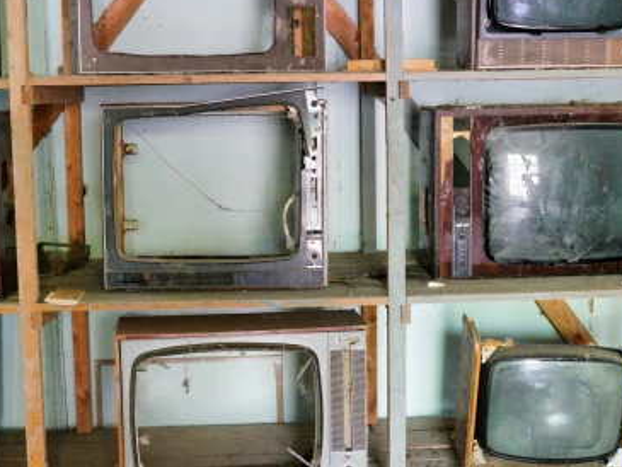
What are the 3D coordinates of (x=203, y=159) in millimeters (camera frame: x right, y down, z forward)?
(-327, -225, 2798)

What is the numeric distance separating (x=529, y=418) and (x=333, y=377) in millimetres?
570

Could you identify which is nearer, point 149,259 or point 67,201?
point 149,259

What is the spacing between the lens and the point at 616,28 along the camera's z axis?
92.4 inches

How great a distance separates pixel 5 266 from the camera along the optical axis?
248 cm

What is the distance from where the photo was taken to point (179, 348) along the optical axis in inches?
91.1

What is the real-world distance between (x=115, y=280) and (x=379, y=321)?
102 cm

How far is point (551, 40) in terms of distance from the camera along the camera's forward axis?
2321 millimetres

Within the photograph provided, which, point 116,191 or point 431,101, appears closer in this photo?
point 116,191

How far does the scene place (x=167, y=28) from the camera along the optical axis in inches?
109

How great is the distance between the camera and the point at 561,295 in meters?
2.35

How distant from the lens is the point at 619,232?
8.03ft

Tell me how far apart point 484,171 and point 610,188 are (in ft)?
1.12

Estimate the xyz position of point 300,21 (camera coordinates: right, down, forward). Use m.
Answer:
(-0.03, -0.61, 2.63)

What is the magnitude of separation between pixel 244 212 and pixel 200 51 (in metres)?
0.51

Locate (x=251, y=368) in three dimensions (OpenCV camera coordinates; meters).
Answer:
(-0.19, 0.43, 2.96)

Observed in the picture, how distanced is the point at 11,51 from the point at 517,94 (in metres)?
1.52

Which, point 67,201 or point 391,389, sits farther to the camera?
point 67,201

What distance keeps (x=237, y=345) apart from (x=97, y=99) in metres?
0.96

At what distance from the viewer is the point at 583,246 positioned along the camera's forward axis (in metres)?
2.44

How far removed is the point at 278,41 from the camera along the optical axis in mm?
2248
